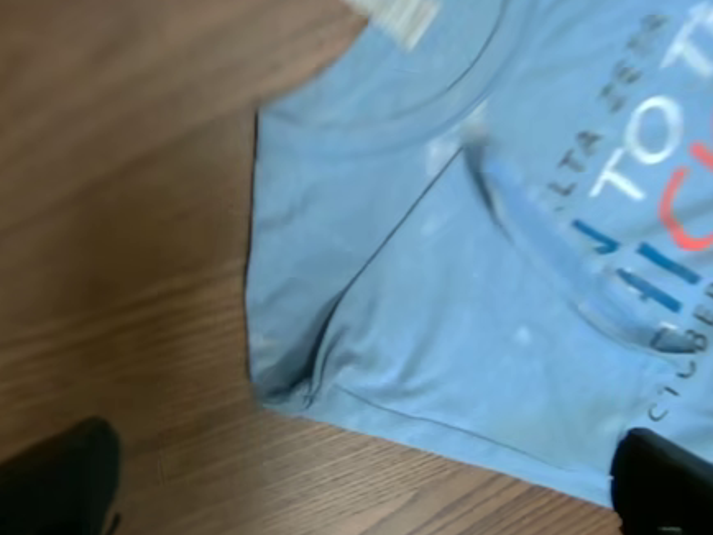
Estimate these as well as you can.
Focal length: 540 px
so is the pale blue fabric at (487,307) left of the tool tip or what
=> no
How far forward of the tool tip is the pale blue fabric at (487,307), along the tool axis?
=> Roughly 0.192 m.
